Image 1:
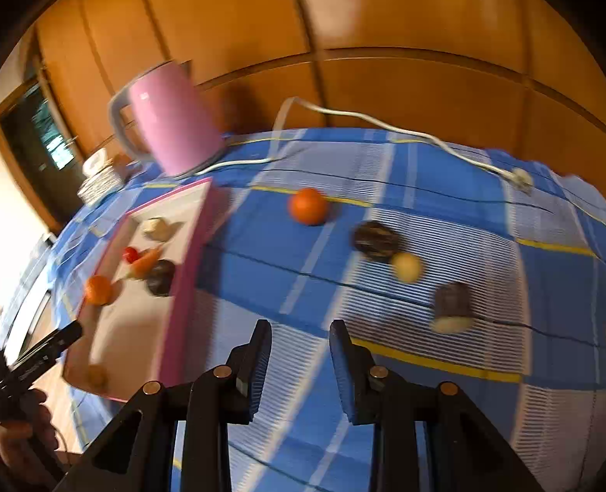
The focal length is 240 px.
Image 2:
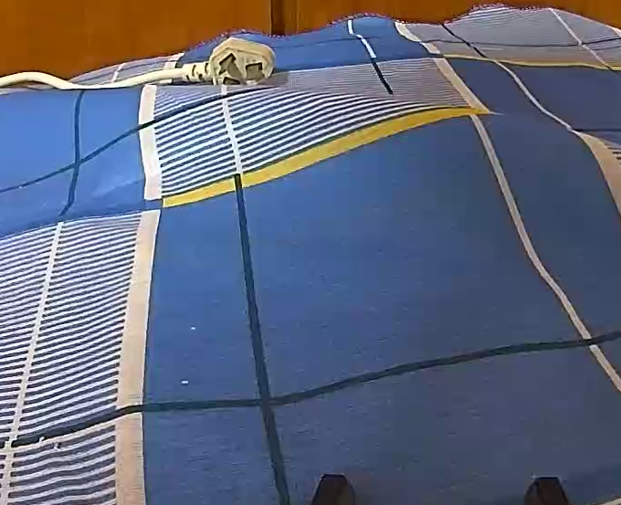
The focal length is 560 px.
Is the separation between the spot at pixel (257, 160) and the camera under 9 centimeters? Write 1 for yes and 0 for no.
0
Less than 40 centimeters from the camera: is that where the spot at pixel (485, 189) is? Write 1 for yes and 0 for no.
1
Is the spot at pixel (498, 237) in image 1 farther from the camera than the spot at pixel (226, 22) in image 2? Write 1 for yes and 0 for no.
0
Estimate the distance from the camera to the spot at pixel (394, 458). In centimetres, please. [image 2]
12.4
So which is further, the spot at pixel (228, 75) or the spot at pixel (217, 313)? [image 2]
spot at pixel (228, 75)
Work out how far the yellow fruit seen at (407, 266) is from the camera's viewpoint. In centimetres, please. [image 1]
17.4
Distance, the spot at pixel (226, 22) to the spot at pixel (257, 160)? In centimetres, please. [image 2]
23.6
